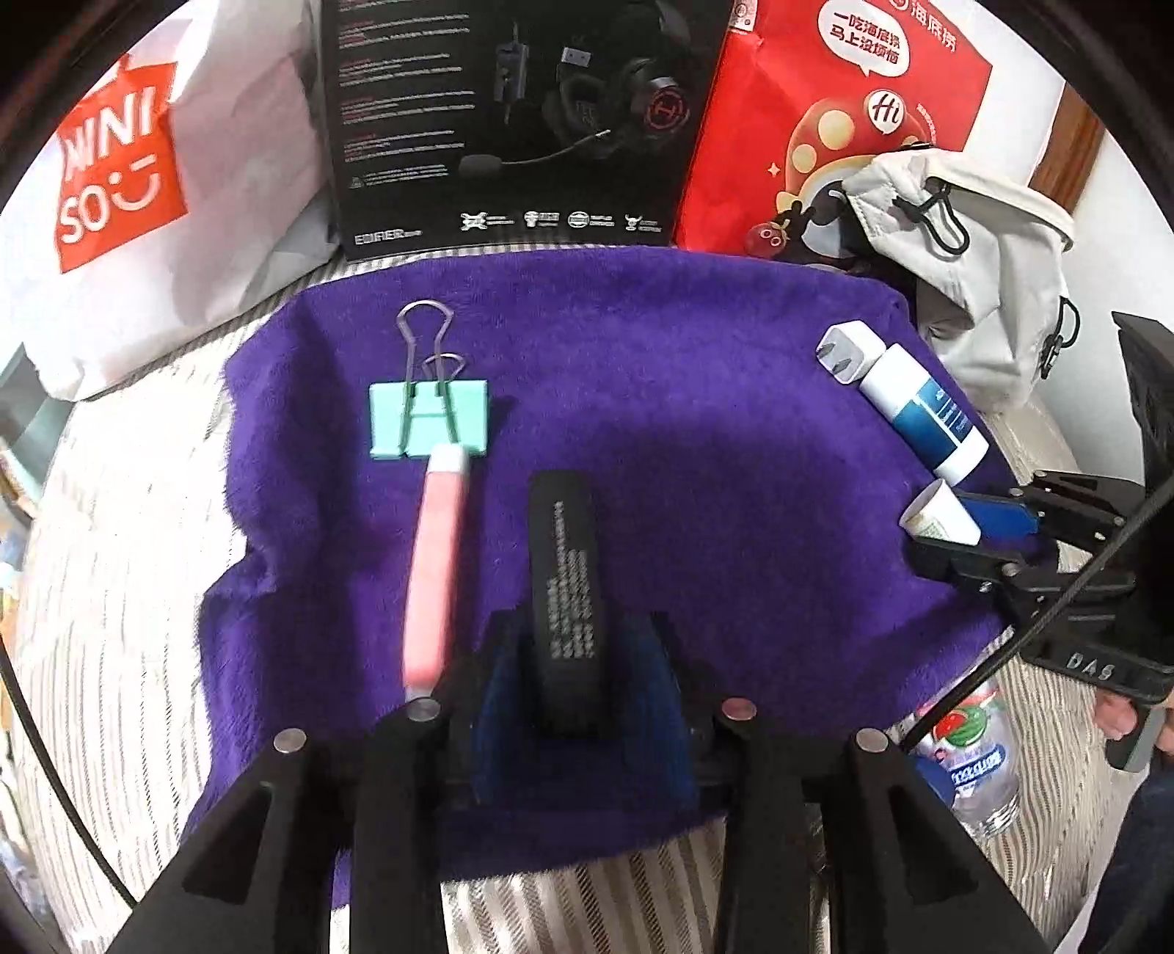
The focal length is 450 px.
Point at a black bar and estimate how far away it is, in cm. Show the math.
Pixel: (567, 588)
Edges: (530, 604), (602, 602)
Span in pixels = sqrt((602 - 530)**2 + (604 - 602)**2) = 72 px
Real span ~ 2.0 cm
Distance = focal length * real span / span in pixels = 450 * 2.0 / 72 = 12.5 cm
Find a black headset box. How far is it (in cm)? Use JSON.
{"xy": [507, 125], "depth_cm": 17.1}
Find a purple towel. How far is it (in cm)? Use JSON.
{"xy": [661, 412], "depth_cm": 17.8}
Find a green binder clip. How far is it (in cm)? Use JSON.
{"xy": [428, 430], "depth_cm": 14.8}
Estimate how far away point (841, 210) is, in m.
0.216
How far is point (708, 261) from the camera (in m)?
0.194
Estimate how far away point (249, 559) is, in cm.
9.3
